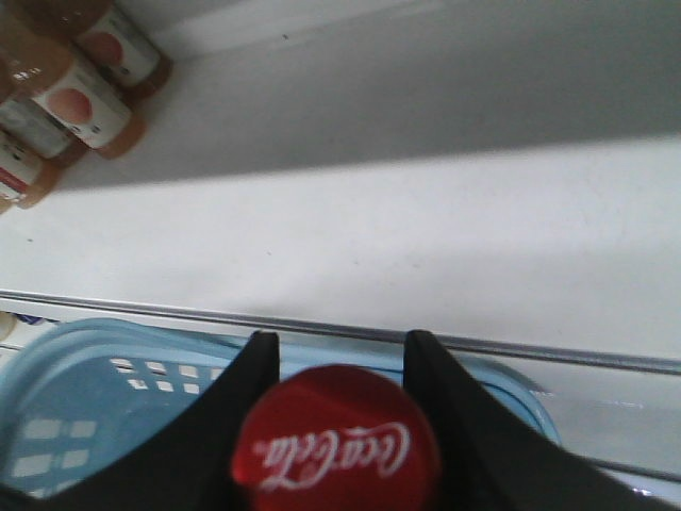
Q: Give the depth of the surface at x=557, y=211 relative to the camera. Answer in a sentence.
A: The depth of the surface at x=557, y=211 is 31.2cm.
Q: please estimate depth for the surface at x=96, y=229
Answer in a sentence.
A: The z-distance from the camera to the surface at x=96, y=229 is 55.6cm.
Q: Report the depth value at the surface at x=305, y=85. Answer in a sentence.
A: The range from the camera to the surface at x=305, y=85 is 52.9cm.
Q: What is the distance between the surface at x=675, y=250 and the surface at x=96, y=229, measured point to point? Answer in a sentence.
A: The surface at x=675, y=250 and the surface at x=96, y=229 sit about 51.5cm from each other.
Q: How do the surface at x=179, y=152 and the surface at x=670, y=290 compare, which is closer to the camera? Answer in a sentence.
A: Between the surface at x=179, y=152 and the surface at x=670, y=290, the one more in the foreground is the surface at x=670, y=290.
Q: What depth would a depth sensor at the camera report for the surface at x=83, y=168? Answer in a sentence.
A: Seen from the camera, the surface at x=83, y=168 lies at a depth of 65.4cm.
